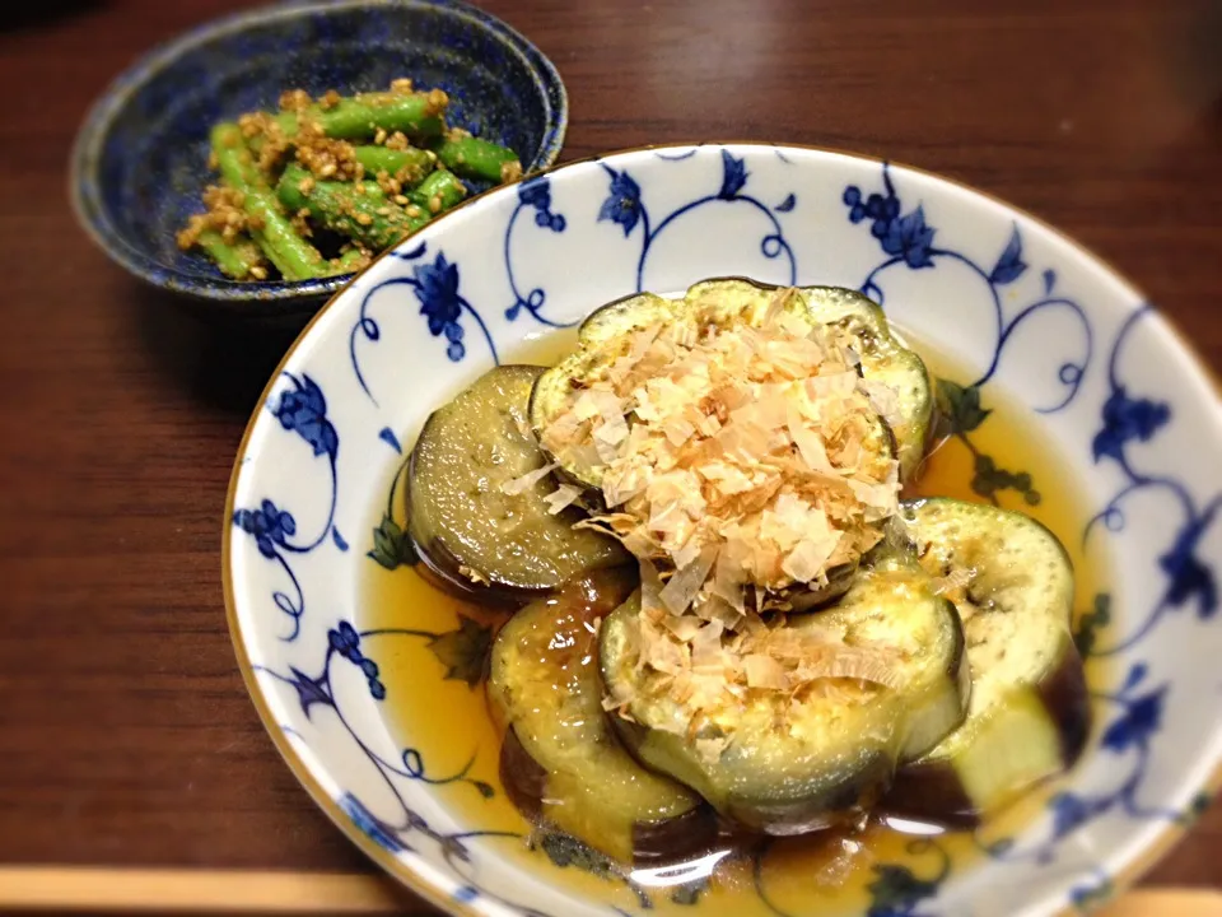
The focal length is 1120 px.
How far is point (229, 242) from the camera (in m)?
0.287
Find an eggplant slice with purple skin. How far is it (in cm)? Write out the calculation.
Location: (815, 730)
Edge pixels: (642, 760), (965, 661)
Apparent size = √((965 - 642)² + (760 - 661)²) = 338 px
Physical size ≈ 5.6 cm
Distance = focal length · physical size / apparent size = 1120 · 5.6 / 338 = 18.6 cm
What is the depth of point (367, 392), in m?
0.240
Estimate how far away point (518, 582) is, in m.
0.226
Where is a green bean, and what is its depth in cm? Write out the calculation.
Location: (374, 115)
Edge pixels: (278, 121), (444, 110)
Apparent size = √((444 - 278)² + (121 - 110)²) = 166 px
Physical size ≈ 4.4 cm
Distance = focal length · physical size / apparent size = 1120 · 4.4 / 166 = 29.7 cm
